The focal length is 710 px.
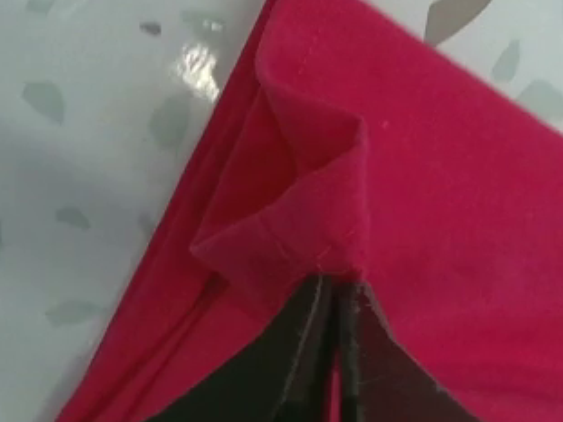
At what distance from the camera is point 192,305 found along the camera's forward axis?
0.642ft

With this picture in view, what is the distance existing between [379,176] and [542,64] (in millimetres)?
68

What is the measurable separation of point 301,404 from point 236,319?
11.4cm

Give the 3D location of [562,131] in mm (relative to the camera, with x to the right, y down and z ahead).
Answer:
(92, -26, 222)

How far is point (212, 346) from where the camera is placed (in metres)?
0.198

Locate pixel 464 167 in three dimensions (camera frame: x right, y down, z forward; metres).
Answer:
(0.055, -0.013, 0.208)

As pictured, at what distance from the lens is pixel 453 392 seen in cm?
22.2

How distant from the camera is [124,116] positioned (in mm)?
186

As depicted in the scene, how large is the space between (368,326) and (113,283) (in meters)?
0.100

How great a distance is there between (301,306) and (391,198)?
88 mm

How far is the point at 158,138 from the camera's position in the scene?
189mm

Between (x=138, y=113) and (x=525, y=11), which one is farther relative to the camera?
(x=525, y=11)

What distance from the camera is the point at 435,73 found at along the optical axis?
0.201 metres

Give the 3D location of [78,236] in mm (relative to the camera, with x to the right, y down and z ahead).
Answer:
(-51, 6, 189)

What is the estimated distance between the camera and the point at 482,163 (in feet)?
0.688

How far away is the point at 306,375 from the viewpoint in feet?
0.310

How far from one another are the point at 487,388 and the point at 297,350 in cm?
14.4

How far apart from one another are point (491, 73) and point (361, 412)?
0.156 metres

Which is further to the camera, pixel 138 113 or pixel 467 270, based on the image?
pixel 467 270

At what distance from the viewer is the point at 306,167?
19.0cm

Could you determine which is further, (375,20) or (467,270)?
(467,270)
